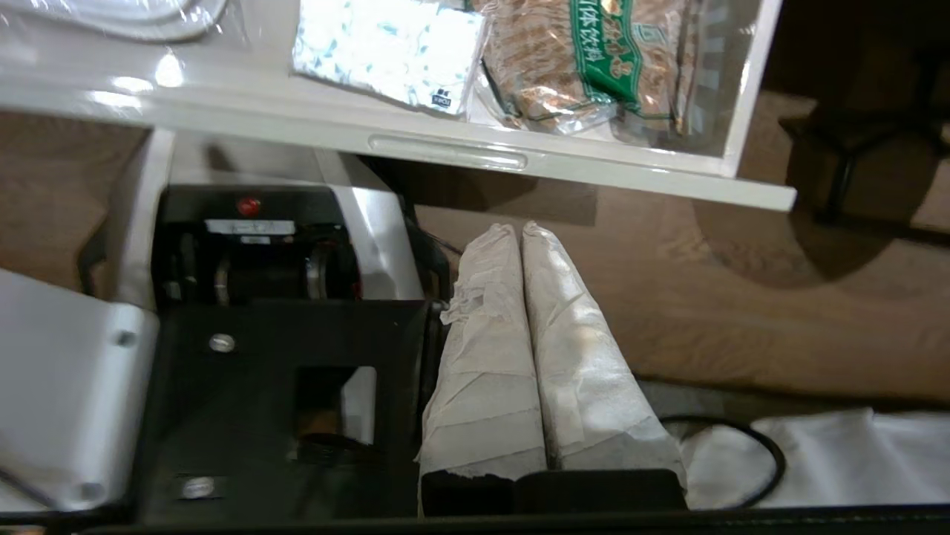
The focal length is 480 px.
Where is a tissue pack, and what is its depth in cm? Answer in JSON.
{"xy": [387, 43], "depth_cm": 48.7}
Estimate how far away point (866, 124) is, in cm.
93.1
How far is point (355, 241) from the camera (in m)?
0.723
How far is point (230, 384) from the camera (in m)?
0.323
